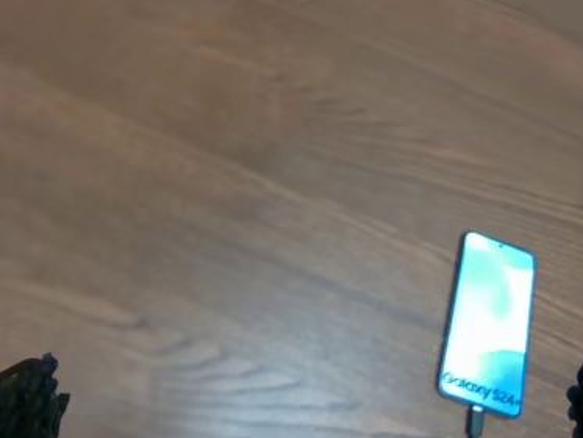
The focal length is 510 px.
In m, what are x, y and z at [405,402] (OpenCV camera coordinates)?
(0.094, 0.152, 0.420)

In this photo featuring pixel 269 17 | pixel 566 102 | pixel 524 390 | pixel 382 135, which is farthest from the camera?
pixel 566 102

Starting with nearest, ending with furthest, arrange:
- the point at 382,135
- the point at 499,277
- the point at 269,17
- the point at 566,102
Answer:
the point at 499,277 < the point at 382,135 < the point at 269,17 < the point at 566,102

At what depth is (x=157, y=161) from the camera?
46.3cm

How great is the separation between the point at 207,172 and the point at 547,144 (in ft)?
1.255

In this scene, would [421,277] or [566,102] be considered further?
[566,102]

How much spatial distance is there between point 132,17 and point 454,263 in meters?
0.407

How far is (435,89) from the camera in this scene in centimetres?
56.5

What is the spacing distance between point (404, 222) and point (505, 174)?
140 millimetres

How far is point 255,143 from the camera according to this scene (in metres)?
0.490

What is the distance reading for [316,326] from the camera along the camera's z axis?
16.98 inches

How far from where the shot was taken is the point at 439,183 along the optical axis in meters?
0.514

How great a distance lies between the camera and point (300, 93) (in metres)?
0.525

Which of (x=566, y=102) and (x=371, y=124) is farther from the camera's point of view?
(x=566, y=102)

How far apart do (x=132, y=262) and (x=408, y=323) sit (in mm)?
243

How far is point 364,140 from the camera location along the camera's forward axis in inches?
20.40

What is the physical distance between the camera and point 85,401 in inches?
14.86

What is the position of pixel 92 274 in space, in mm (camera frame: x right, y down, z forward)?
(-160, 45, 413)

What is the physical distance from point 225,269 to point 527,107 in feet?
1.320

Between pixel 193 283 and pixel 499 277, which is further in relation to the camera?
pixel 499 277

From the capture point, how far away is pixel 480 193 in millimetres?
520

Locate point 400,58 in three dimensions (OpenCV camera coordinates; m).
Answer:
(0.125, -0.183, 0.575)

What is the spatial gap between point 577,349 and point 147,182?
425 mm
